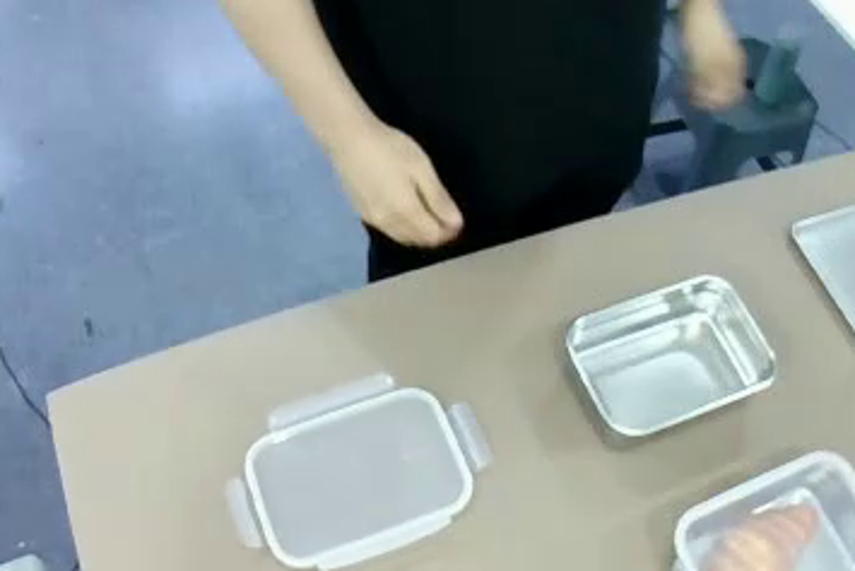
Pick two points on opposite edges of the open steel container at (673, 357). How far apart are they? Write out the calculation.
Real span: about 12.6 cm
Edges: (648, 295), (694, 417)
Span in the image = sqrt((694 - 648)^2 + (417 - 295)^2) = 130 px
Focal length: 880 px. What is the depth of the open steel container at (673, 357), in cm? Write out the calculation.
Distance = focal length * real span / span in the image = 880 * 12.6 / 130 = 85.3 cm
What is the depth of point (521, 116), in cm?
82.0
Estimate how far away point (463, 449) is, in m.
0.789
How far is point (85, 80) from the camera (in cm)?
211.1
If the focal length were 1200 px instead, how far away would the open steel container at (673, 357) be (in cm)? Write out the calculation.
Distance = focal length * real span / span in the image = 1200 * 12.6 / 130 = 116.3 cm
